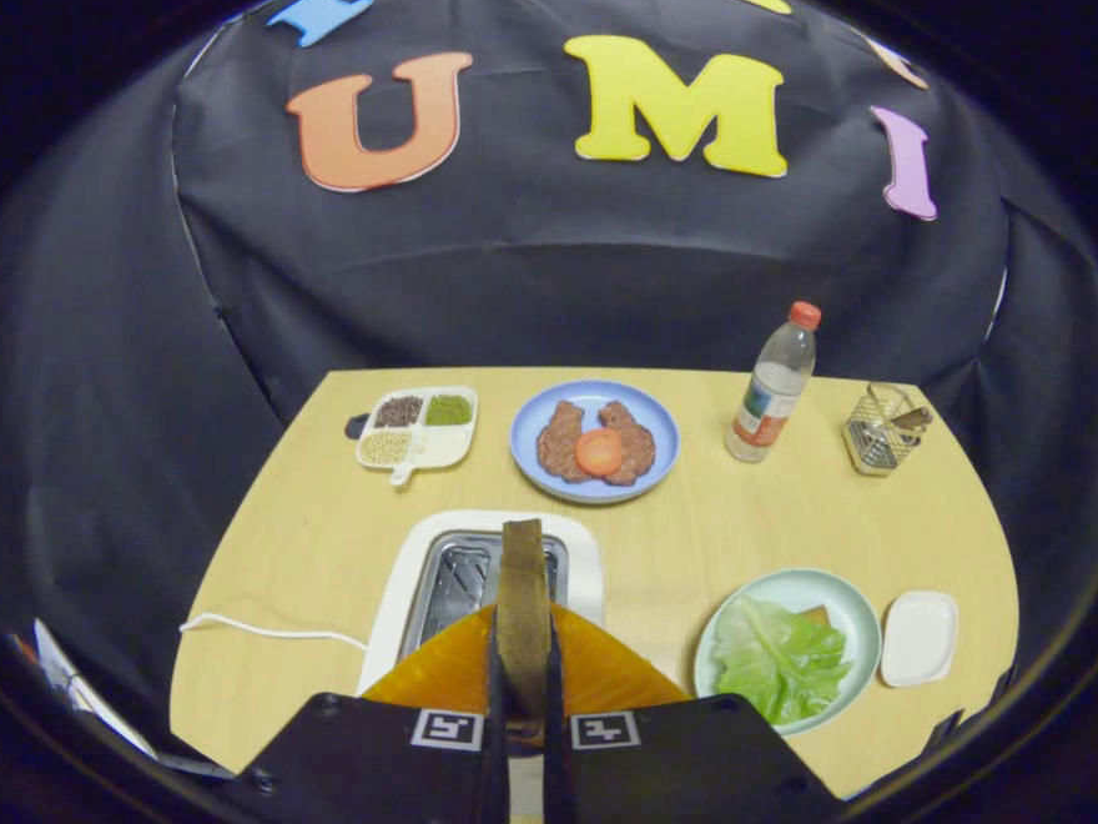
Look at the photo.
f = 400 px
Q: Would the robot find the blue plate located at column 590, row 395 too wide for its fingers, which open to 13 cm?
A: Yes
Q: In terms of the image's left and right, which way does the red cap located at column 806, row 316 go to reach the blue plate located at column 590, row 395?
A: Left
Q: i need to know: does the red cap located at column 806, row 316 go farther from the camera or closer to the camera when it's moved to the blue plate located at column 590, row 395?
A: Farther
